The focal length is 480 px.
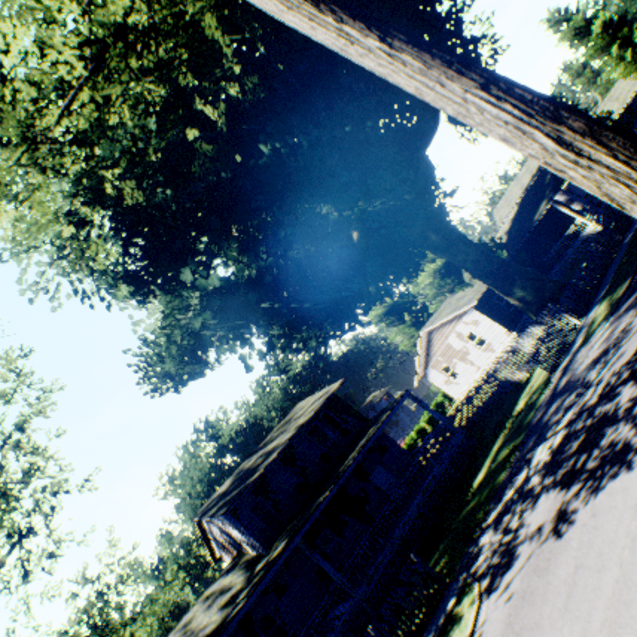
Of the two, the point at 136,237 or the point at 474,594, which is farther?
the point at 136,237

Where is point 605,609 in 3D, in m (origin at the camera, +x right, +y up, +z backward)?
(4.31, -4.43, -7.97)

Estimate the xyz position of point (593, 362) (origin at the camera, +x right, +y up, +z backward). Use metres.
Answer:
(9.26, -1.45, -17.43)

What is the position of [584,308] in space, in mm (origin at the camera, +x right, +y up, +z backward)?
(12574, 529, -24300)

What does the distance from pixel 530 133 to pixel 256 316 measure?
14949mm

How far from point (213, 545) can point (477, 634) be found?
26156 mm

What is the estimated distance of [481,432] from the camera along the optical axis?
28.0 m

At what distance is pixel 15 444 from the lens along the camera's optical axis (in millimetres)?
32976

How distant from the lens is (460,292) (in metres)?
43.3

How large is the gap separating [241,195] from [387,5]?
11.8 metres

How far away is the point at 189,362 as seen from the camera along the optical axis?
26.6 meters

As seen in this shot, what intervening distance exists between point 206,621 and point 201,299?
16333 mm

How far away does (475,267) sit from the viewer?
88.1ft

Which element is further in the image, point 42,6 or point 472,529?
point 472,529

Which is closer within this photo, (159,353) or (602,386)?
(602,386)

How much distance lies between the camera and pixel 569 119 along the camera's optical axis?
5244mm

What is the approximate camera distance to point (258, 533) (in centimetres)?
2581

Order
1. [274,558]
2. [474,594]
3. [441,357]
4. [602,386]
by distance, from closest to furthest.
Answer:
[474,594], [602,386], [274,558], [441,357]

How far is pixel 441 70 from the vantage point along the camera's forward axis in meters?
5.67

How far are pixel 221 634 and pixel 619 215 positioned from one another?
3062 centimetres

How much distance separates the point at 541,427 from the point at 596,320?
6143 mm

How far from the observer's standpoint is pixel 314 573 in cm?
2533

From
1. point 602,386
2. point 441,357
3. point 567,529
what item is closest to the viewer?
point 567,529
